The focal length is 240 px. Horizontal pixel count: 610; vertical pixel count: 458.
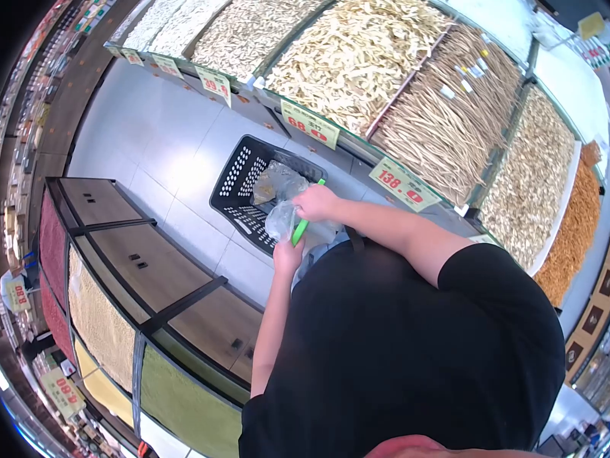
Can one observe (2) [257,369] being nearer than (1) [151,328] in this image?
Yes

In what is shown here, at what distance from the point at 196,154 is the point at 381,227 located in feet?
5.348

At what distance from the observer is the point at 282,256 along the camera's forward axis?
1.927ft

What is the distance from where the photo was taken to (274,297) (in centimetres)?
52.0

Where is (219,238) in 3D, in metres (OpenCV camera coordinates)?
(-0.602, 0.061, 1.574)

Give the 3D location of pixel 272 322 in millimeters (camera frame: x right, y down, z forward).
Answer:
(-72, 198, 472)

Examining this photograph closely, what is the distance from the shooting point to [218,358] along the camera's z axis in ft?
2.784

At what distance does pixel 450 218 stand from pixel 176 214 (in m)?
1.794

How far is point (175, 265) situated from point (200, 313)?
415 millimetres

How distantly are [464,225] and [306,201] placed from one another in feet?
1.686

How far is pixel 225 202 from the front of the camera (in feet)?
3.674

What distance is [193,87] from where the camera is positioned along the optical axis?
1.358 metres

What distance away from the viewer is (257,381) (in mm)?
372

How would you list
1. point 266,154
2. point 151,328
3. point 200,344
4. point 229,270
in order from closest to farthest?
1. point 151,328
2. point 200,344
3. point 266,154
4. point 229,270

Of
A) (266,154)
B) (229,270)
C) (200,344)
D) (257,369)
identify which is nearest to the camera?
(257,369)

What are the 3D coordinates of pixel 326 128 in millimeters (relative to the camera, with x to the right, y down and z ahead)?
(58, -298, 653)

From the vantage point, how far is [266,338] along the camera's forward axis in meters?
0.445

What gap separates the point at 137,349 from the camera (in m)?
0.688

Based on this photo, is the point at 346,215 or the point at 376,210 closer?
the point at 376,210

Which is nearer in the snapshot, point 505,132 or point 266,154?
point 505,132

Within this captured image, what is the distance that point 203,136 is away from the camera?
152.6 cm

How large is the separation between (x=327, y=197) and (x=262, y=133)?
108.4 cm

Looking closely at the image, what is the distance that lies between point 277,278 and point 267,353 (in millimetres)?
190
